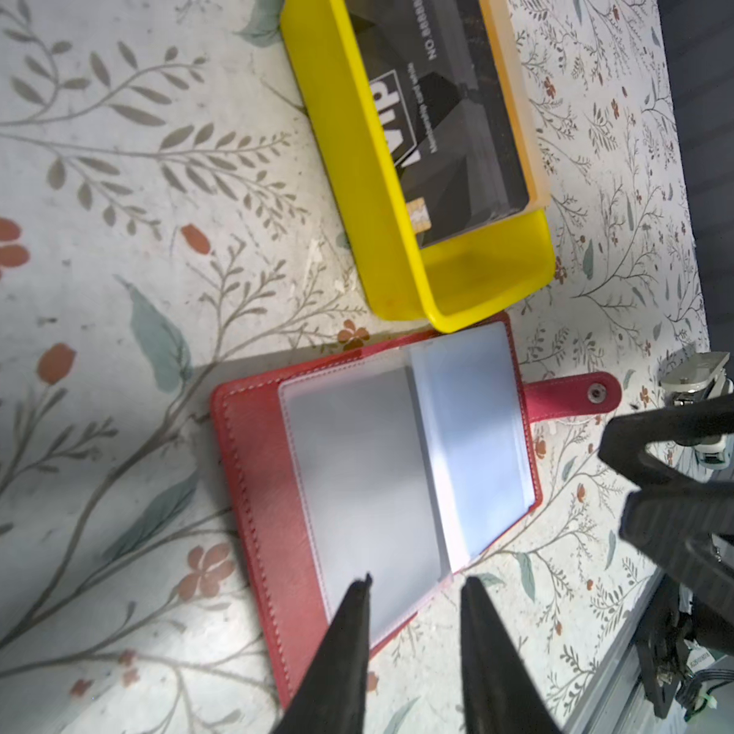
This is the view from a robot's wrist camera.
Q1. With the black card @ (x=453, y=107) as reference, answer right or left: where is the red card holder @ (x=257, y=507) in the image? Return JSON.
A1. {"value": "left"}

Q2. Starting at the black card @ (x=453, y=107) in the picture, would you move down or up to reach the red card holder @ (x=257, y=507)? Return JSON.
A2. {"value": "down"}

